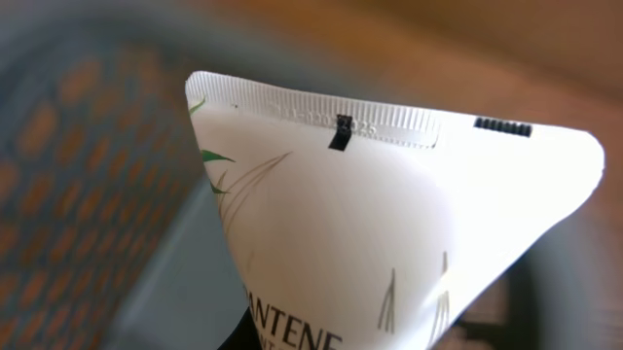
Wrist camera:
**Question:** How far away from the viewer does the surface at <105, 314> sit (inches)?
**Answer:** 13.3 inches

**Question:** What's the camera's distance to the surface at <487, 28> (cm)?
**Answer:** 39.9 centimetres

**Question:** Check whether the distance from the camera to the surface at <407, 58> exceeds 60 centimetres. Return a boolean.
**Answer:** false

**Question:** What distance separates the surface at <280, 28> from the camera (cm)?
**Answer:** 48.1 centimetres

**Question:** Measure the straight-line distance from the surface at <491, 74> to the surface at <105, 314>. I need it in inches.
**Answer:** 22.8 inches

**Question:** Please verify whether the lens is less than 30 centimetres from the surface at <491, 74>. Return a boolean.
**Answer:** false

